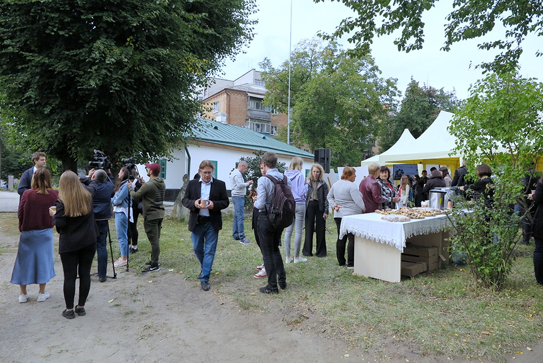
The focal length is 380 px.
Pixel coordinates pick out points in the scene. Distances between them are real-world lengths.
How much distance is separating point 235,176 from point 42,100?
6.56 m

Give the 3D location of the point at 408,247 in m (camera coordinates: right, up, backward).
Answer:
(2.43, -1.16, -6.83)

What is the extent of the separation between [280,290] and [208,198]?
1711 millimetres

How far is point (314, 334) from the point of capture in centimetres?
409

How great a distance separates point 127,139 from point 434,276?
35.3 feet

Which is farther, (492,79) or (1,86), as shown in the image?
(1,86)

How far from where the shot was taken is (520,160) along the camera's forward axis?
241 inches

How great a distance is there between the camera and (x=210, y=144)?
2350cm

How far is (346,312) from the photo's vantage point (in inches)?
181

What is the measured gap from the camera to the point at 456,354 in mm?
3576

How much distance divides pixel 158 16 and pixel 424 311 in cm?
1110

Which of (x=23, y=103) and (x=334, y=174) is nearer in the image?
(x=23, y=103)

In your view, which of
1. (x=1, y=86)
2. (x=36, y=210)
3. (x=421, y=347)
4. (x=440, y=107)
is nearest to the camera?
(x=421, y=347)

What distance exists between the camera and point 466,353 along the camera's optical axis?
360 cm

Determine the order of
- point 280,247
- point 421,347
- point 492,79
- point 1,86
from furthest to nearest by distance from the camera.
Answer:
point 1,86, point 280,247, point 492,79, point 421,347

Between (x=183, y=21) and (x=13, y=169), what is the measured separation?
5152 centimetres

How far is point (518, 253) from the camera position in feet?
25.8

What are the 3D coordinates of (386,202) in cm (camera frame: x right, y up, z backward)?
(232, -43, -775)

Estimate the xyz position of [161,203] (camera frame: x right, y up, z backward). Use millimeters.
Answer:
(-1976, -393, -6918)

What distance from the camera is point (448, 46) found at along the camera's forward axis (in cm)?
979

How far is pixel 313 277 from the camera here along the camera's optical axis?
243 inches

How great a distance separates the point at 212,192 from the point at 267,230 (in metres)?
1.08

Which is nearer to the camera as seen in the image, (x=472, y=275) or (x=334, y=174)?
(x=472, y=275)
